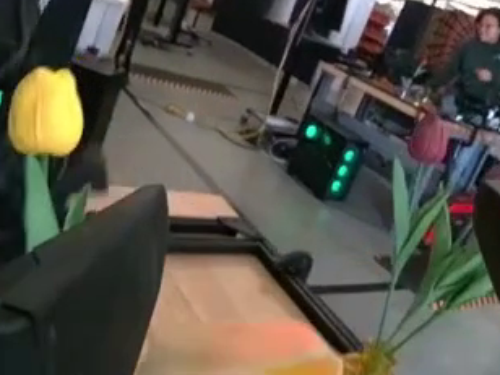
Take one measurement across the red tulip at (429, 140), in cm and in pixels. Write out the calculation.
Real size ≈ 4.6 cm
Edges: (422, 163), (438, 115)
Size in pixels = √((438 − 422)² + (163 − 115)²) = 51 px
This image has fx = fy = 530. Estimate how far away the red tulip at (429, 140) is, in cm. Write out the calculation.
Depth = focal length × real size ÷ size in pixels = 530 × 4.6 ÷ 51 = 47.8 cm
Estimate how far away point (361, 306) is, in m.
2.562
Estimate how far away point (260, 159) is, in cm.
407.2
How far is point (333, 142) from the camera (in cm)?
384.8
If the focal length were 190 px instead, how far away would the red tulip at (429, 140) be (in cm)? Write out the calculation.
Depth = focal length × real size ÷ size in pixels = 190 × 4.6 ÷ 51 = 17.1 cm
